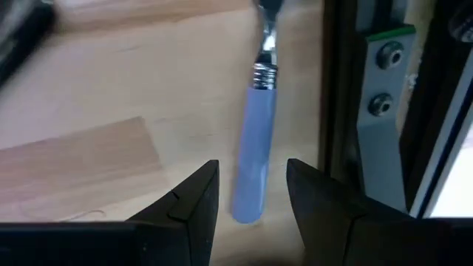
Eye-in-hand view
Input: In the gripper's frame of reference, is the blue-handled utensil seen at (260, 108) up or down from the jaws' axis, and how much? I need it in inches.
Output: The gripper's vertical error to the blue-handled utensil seen at (260, 108), expressed in its own frame, is 1.1 in up.
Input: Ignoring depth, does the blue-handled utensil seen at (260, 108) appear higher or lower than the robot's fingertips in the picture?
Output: The blue-handled utensil seen at (260, 108) is higher in the picture.
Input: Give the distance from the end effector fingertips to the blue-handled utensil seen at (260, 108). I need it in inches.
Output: Around 1.2 in to the blue-handled utensil seen at (260, 108).
